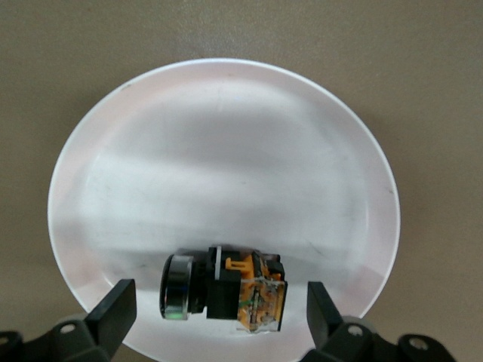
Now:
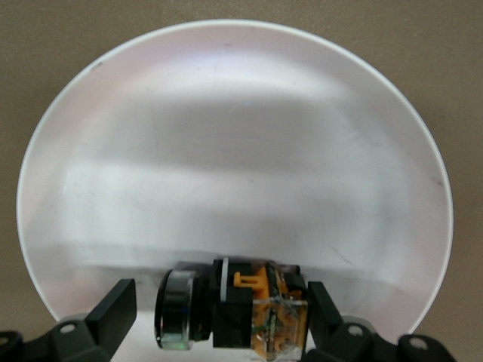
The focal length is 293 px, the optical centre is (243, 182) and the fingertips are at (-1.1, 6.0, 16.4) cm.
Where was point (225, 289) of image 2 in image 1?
[218, 270]
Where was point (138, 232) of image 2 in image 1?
[146, 221]
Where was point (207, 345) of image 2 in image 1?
[201, 316]
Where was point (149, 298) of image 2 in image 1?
[152, 279]
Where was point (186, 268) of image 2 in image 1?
[185, 253]
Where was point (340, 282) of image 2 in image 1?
[313, 269]
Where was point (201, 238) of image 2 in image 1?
[199, 228]
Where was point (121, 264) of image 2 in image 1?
[130, 248]
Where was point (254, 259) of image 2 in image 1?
[242, 247]
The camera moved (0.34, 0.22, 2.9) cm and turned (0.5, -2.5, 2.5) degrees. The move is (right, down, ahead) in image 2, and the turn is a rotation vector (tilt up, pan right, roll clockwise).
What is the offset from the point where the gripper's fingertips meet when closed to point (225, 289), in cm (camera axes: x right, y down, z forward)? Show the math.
Match in image 1: (218, 270)
Lens distortion: small
Corrected for the turn = (218, 270) rotated by (-0.5, 2.5, -2.5) degrees = (235, 273)
Disparity in y = 273 − 289 = -16 px
Pixels from centre = 273 − 182 = 91 px
Depth = (focal length × move down − pixels from centre × move ahead) / disparity = (293 × 0.22 − 91 × 2.9) / (-16) = (64.46 − 263.9) / (-16) = -199.44 / (-16) = 12.5 cm
Right of the camera = (x − centre x) × depth / focal length = (225 − 243) × 12.5 / 293 = -0.8 cm
Down from the camera = (y − centre y) × depth / focal length = (289 − 182) × 12.5 / 293 = 4.6 cm
From the fingertips = (right, down, depth) − fingertips = (-0.8, 4.6, 12.5) − (-1.1, 6.0, 16.4) = (0.3, -1.4, -3.9) cm
Between the fingers? no
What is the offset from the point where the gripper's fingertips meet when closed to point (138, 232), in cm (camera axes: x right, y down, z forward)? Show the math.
Match in image 1: (146, 221)
Lens distortion: small
Corrected for the turn = (146, 221) rotated by (-0.5, 2.5, -2.5) degrees = (162, 227)
Disparity in x = 162 − 138 = 24 px
Pixels from centre = 162 − 243 = -81 px
Depth = (focal length × move right − pixels from centre × move ahead) / disparity = (293 × 0.34 − (-81) × 2.9) / 24 = (99.62 − (-234.9)) / 24 = 334.52 / 24 = 13.9 cm
Right of the camera = (x − centre x) × depth / focal length = (138 − 243) × 13.9 / 293 = -5.0 cm
Down from the camera = (y − centre y) × depth / focal length = (232 − 182) × 13.9 / 293 = 2.4 cm
From the fingertips = (right, down, depth) − fingertips = (-5.0, 2.4, 13.9) − (-1.1, 6.0, 16.4) = (-3.9, -3.6, -2.5) cm
Between the fingers? no
